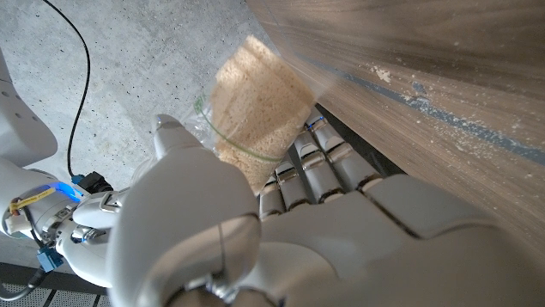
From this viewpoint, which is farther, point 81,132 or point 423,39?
point 81,132

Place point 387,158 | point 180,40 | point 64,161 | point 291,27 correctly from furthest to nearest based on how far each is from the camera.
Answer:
point 64,161 → point 180,40 → point 387,158 → point 291,27

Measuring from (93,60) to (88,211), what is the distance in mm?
669

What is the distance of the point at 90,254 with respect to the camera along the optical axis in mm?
201

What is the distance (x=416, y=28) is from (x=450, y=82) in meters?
0.054

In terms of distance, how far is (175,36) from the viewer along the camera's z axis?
2.128ft

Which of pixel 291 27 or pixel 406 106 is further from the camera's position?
pixel 291 27

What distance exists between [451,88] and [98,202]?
36.0 cm

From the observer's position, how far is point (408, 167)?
42.0 cm

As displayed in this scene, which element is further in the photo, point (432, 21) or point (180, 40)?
point (180, 40)

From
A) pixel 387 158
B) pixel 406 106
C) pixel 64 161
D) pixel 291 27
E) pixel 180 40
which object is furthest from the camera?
pixel 64 161

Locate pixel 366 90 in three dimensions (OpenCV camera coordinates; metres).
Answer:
(0.159, -0.098, 0.332)

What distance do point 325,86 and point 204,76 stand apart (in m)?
0.472

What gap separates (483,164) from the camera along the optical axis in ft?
0.706

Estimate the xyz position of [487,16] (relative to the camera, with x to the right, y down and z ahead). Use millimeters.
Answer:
(132, -77, 122)

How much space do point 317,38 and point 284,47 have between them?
0.941ft

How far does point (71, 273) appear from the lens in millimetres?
1021

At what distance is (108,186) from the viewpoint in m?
0.280

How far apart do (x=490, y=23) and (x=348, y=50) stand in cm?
17.9

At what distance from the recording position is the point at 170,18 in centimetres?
62.2

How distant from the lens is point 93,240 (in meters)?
0.205

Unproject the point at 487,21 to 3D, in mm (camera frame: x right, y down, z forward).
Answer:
(134, -75, 124)

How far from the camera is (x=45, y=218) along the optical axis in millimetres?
221
